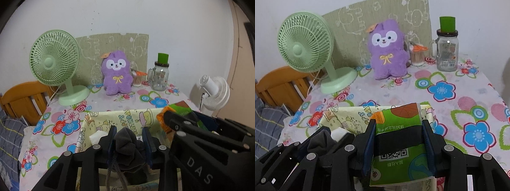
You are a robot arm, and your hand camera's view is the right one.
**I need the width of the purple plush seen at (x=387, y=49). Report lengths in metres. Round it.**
about 0.13 metres

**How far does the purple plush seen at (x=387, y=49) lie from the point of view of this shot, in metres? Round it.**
about 0.42 metres

